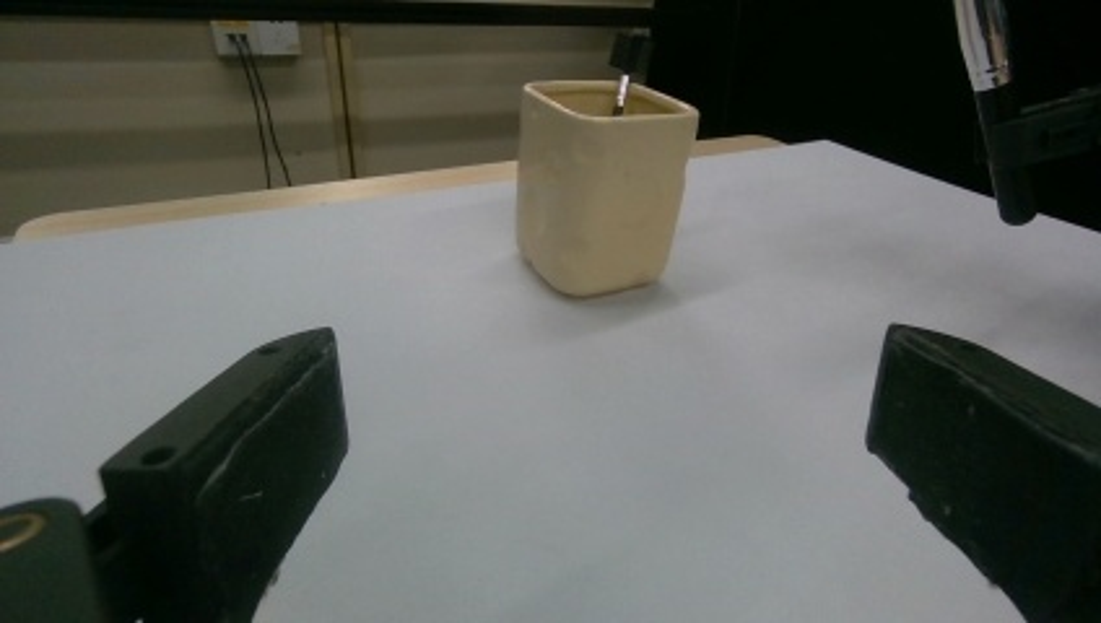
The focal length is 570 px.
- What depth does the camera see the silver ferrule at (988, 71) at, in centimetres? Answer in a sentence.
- Looking through the camera, the silver ferrule at (988, 71) is about 28.4 cm away.
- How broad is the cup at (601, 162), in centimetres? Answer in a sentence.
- To fit around the cup at (601, 162), the fingers should spread 9.6 cm.
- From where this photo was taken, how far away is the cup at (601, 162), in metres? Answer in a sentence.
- Looking through the camera, the cup at (601, 162) is about 0.287 m away.
